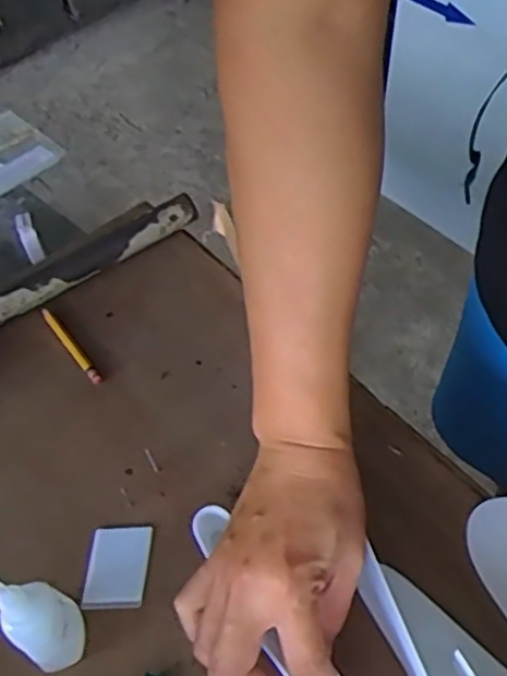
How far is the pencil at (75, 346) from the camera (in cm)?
59.8
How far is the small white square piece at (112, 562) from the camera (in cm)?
48.2
